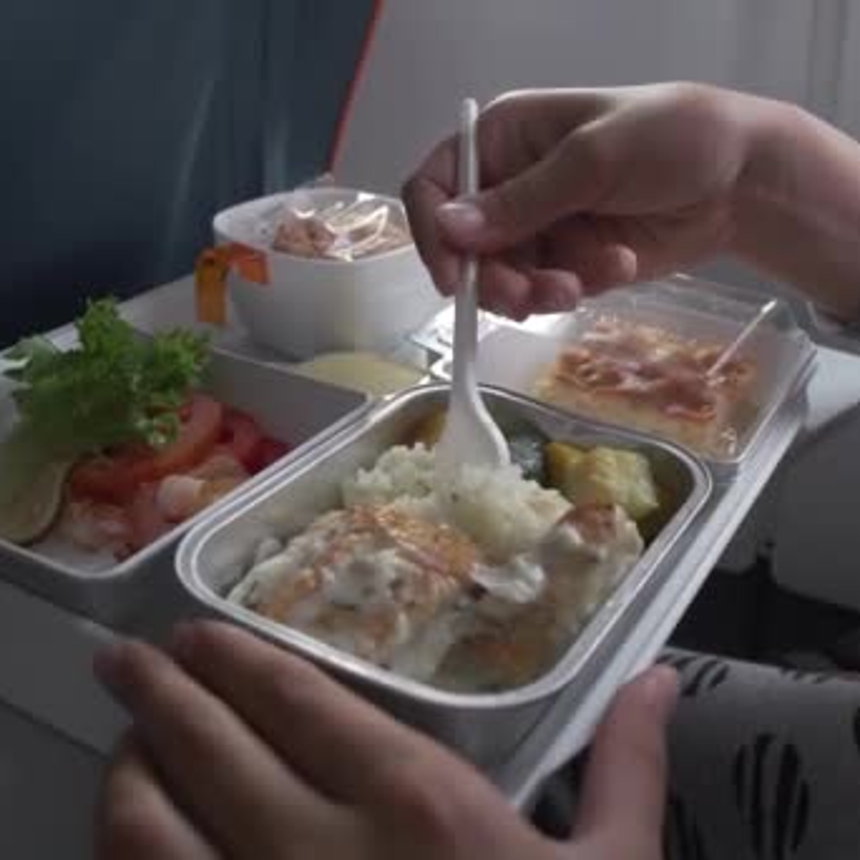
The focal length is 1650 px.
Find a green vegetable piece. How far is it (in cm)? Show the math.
Pixel: (104, 385)
Opposite edges: (18, 406), (207, 360)
Size in the image = sqrt((207 - 18)^2 + (406 - 360)^2) = 195 px
True size ≈ 6.6 cm
Depth = focal length * true size / size in the image = 1650 * 6.6 / 195 = 55.8 cm
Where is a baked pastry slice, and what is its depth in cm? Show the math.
Pixel: (652, 383)
Opposite edges: (554, 363), (740, 403)
Size in the image = sqrt((740 - 554)^2 + (403 - 363)^2) = 190 px
True size ≈ 7.1 cm
Depth = focal length * true size / size in the image = 1650 * 7.1 / 190 = 61.7 cm
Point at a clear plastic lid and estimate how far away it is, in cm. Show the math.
Pixel: (660, 363)
Opposite edges: (441, 368), (805, 368)
Size in the image = 805 - 441 = 364 px
True size ≈ 14.1 cm
Depth = focal length * true size / size in the image = 1650 * 14.1 / 364 = 63.9 cm
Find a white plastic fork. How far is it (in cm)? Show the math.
Pixel: (466, 401)
Opposite edges: (466, 99), (466, 461)
Size in the image = 461 - 99 = 362 px
True size ≈ 12.0 cm
Depth = focal length * true size / size in the image = 1650 * 12.0 / 362 = 54.7 cm
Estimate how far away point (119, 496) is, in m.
0.554
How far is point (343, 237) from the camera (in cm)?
64.2
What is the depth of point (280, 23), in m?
0.683
